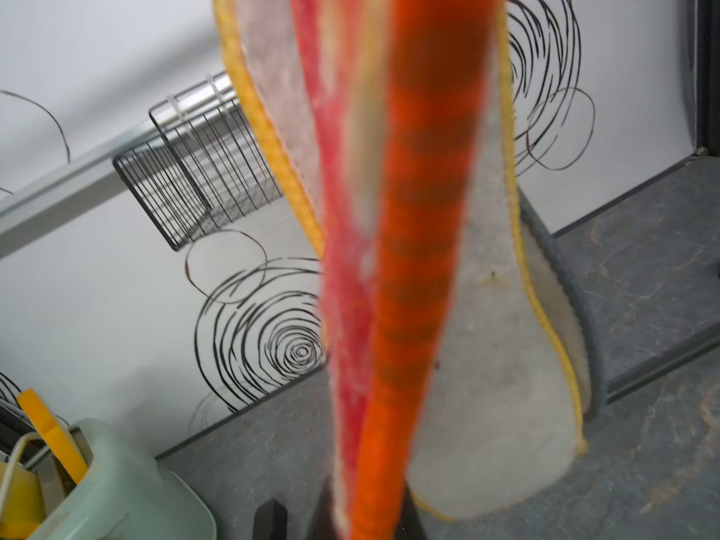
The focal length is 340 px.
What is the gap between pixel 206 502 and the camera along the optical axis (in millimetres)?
467

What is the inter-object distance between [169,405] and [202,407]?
0.177 feet

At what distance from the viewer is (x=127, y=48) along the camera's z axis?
1.284ft

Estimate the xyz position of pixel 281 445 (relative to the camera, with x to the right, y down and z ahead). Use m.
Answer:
(-0.111, 0.231, 0.483)

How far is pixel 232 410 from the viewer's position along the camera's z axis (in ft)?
2.035

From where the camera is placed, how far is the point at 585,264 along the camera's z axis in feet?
1.545

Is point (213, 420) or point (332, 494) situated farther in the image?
point (213, 420)

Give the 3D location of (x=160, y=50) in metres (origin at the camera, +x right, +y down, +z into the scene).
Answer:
(-0.236, -0.244, 0.397)

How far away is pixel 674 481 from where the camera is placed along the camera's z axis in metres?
0.265

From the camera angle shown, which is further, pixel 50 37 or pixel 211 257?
pixel 211 257

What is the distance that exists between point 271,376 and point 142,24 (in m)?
0.506

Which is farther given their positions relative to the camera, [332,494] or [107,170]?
[107,170]

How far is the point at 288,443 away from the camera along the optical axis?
478 millimetres

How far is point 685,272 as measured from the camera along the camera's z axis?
0.392 meters

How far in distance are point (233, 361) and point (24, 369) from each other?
308mm

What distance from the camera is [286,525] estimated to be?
0.388 metres

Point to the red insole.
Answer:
(410, 270)

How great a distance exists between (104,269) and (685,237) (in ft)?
2.607
